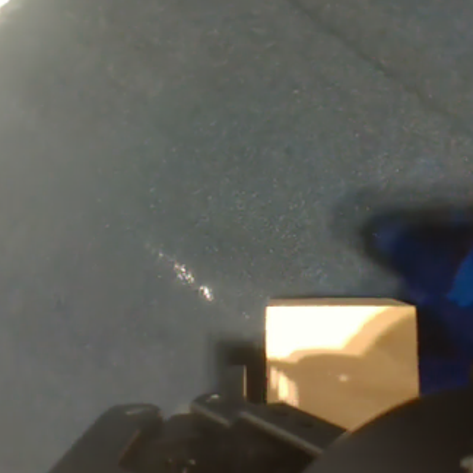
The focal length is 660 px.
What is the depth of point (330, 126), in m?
0.265
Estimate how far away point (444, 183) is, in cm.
26.0
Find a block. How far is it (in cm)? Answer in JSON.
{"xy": [340, 342], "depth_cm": 21.0}
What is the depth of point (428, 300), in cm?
25.8
